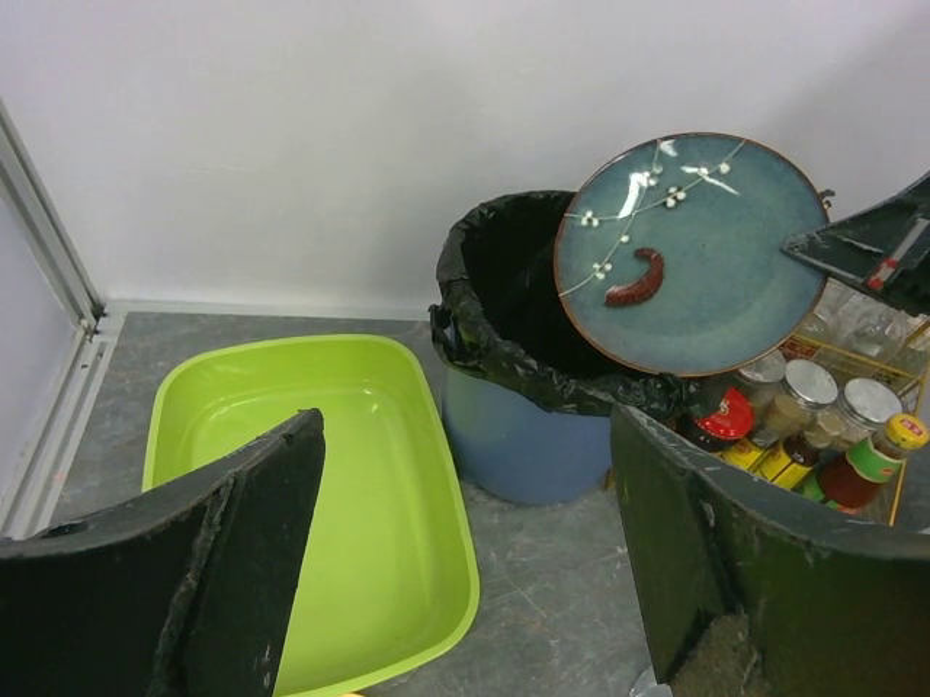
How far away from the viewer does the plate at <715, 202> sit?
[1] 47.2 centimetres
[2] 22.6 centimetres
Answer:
1
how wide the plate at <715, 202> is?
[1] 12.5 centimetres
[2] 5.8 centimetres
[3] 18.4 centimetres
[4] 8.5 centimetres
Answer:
3
